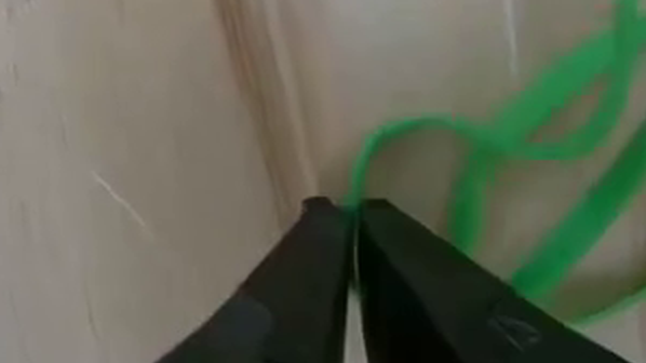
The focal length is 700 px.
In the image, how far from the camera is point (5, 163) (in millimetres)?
104

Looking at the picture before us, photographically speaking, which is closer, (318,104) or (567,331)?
(567,331)

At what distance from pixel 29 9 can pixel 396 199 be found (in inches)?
2.51

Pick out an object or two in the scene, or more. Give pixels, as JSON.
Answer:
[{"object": "green rubber bands", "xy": [636, 169]}]

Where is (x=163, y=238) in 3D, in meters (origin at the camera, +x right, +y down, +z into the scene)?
(-0.025, 0.009, 0.111)

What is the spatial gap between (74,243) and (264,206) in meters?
0.030

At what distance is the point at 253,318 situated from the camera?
69 mm

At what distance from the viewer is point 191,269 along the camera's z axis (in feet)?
0.369

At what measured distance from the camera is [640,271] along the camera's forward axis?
0.124 metres

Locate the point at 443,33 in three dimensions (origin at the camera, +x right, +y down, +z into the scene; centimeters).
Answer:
(1.9, -2.3, 10.9)

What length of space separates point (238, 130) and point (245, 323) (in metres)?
0.046

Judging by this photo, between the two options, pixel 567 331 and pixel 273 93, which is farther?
pixel 273 93

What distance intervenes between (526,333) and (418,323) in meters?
0.012

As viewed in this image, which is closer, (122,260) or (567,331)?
(567,331)

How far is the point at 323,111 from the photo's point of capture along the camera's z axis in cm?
10.9

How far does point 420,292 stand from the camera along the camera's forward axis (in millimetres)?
75

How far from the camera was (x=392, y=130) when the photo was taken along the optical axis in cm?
11.1

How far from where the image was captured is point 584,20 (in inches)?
4.38
